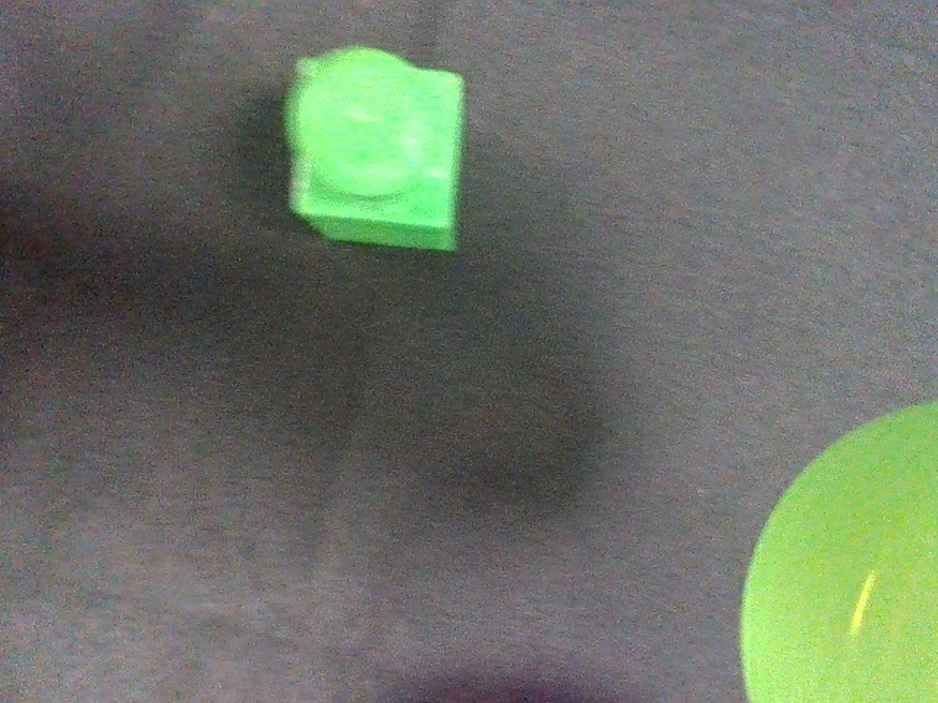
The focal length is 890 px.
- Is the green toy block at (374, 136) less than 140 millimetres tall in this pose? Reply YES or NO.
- YES
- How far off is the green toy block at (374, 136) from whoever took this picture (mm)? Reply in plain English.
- Around 159 millimetres.
